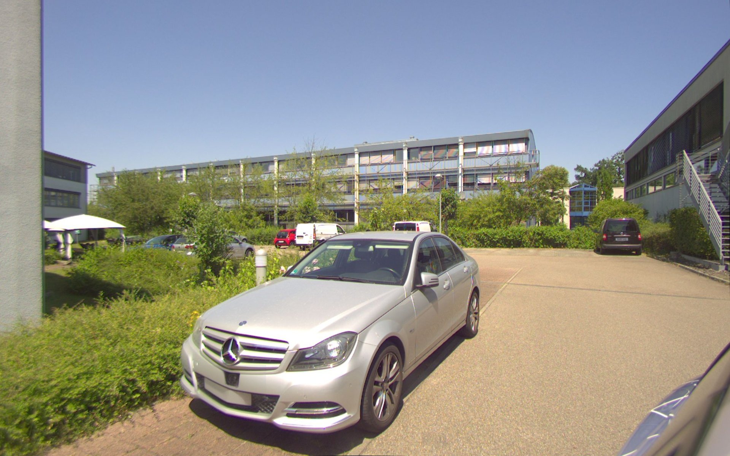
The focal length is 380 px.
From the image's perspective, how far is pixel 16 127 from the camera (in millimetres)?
5857

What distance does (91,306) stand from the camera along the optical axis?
14.1 m

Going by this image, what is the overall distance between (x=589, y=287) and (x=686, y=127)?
2177cm

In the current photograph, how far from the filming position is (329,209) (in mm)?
37604

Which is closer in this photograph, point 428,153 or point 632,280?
point 632,280

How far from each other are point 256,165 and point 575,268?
3900 cm

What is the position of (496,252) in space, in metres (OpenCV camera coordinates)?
(7.62, 1.54, 21.13)

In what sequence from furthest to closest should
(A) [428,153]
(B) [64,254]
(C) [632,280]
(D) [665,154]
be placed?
(A) [428,153]
(D) [665,154]
(B) [64,254]
(C) [632,280]

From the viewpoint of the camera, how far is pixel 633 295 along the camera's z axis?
8160 mm

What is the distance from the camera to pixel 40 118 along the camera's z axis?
6196mm

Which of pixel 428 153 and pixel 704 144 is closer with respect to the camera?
pixel 704 144

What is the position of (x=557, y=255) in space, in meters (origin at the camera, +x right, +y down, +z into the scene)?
(9.52, 1.50, 18.23)

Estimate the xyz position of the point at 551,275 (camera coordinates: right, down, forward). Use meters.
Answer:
(5.91, 1.53, 11.64)

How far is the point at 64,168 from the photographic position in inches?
1779

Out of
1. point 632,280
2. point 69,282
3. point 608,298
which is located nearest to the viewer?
point 608,298

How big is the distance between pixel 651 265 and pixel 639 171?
2963 centimetres

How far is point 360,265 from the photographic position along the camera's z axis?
199 inches

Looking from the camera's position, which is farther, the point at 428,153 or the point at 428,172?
the point at 428,153

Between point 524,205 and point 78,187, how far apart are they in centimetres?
5223

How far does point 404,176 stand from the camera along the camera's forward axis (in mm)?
40476

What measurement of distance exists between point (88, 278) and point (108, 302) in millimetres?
2056

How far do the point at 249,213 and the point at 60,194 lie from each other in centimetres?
2483

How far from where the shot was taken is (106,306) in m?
14.1
